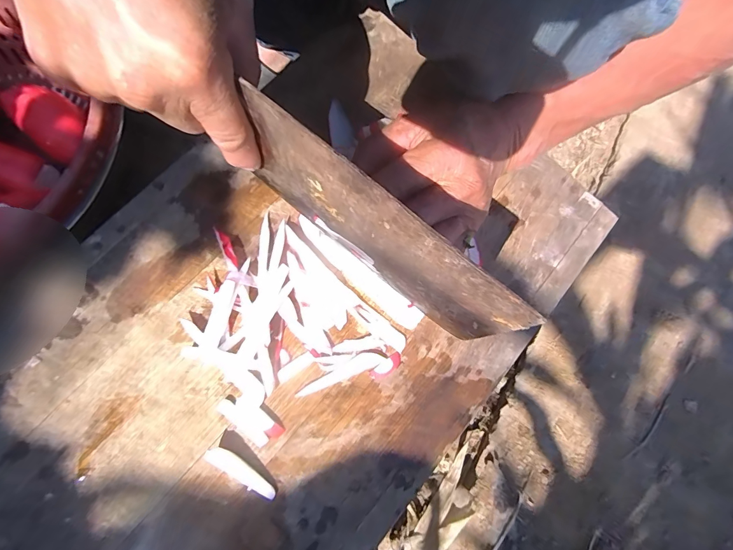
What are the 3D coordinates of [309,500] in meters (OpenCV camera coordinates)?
(-0.038, 0.152, 0.252)

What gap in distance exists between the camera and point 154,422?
25.0 centimetres

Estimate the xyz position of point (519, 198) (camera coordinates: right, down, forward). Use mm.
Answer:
(128, -64, 313)

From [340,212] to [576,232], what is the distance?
220 millimetres

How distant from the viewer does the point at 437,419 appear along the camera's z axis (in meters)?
0.271

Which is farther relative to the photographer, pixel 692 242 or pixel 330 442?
pixel 692 242

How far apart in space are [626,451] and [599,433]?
0.034m

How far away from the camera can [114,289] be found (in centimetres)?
26.1

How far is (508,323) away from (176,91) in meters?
0.169

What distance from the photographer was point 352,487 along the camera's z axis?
0.257 metres

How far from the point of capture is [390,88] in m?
0.318

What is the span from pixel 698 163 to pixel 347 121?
52.3 cm

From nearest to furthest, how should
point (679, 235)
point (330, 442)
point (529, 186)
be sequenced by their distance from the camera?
point (330, 442) < point (529, 186) < point (679, 235)

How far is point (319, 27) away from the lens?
1.046 feet

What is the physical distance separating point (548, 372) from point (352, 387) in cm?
29.7

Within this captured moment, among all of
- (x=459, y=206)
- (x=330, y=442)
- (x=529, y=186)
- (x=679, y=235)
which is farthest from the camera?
(x=679, y=235)

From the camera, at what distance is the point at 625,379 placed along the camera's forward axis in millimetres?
450

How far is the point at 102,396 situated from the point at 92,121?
11.12 inches

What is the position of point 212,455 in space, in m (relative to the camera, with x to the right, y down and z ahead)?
(-0.103, 0.121, 0.250)

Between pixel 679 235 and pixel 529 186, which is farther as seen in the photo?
pixel 679 235

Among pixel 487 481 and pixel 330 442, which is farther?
pixel 487 481

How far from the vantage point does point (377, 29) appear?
0.328 m

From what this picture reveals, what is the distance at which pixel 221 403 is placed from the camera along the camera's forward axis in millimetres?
256
